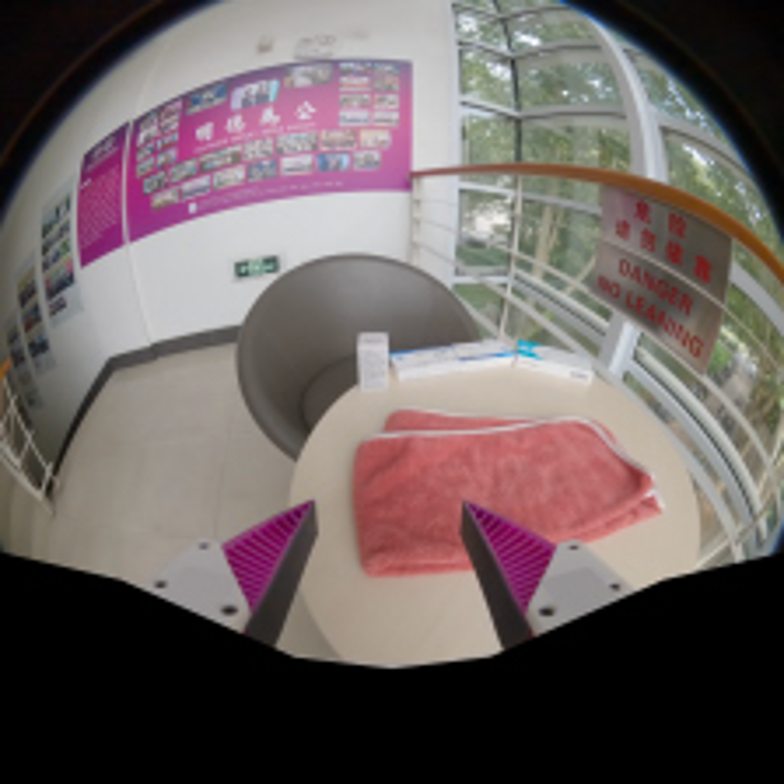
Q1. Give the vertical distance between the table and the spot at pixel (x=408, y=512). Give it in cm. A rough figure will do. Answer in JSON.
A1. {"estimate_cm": 2}

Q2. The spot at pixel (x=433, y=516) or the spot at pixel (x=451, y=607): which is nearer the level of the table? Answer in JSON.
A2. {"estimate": "spot at pixel (x=451, y=607)"}

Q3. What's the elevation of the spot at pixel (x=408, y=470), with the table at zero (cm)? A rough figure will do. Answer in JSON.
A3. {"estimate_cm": 3}

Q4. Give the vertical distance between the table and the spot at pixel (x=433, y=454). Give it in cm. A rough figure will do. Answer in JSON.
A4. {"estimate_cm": 3}

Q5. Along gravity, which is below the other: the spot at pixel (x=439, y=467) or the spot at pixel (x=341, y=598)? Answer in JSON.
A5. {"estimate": "spot at pixel (x=341, y=598)"}

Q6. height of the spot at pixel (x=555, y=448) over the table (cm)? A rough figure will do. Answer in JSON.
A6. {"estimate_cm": 2}

